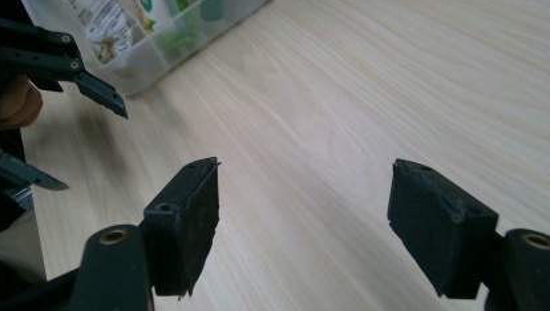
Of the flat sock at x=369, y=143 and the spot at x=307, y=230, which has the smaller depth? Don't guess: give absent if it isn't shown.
absent

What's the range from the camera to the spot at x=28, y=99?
24.1 cm

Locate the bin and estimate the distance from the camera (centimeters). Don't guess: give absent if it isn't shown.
x=160, y=47, 28.8 cm

